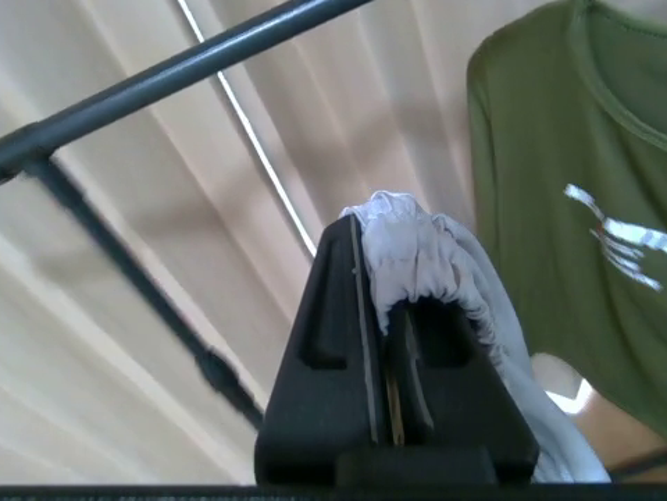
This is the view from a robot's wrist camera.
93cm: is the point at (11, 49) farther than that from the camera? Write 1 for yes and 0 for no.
0
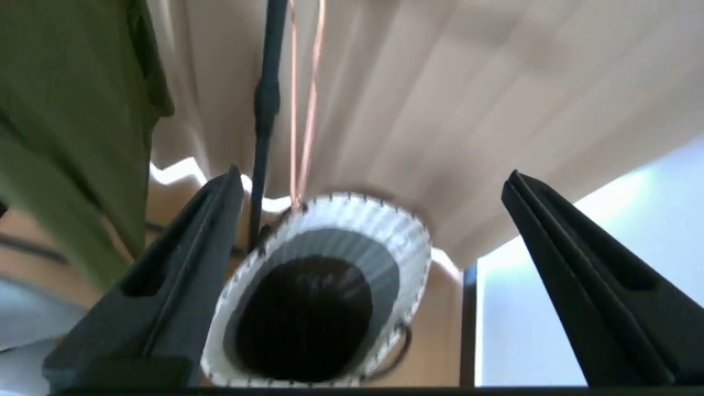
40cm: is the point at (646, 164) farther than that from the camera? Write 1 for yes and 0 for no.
1
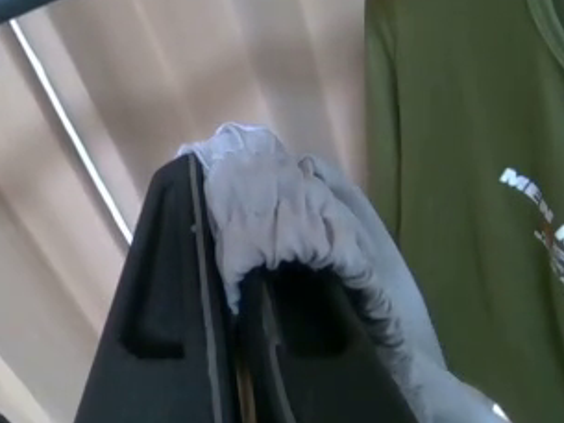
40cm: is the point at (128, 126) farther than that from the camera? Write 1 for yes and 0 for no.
1
